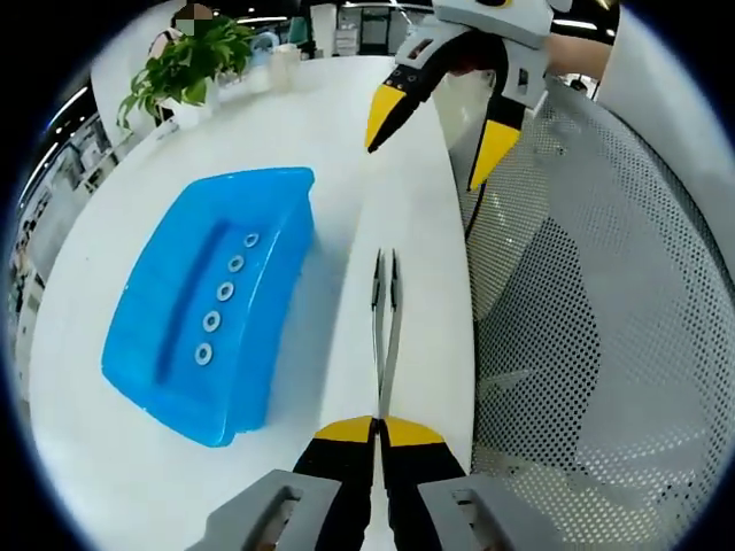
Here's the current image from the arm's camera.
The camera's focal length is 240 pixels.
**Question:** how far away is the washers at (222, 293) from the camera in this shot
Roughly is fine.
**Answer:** 0.15 m from the camera.

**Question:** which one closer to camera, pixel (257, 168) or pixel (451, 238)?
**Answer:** It's pixel (451, 238).

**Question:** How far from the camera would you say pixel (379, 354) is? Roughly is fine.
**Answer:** 0.14 m, roughly.

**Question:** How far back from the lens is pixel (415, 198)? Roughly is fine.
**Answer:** Maybe 0.21 m.

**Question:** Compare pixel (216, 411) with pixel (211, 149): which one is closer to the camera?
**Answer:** Pixel (216, 411) is nearer the lens.

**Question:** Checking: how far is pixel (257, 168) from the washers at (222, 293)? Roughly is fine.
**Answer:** Best guess: 0.18 m.

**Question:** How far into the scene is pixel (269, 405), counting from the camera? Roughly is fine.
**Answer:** That's 0.12 m.

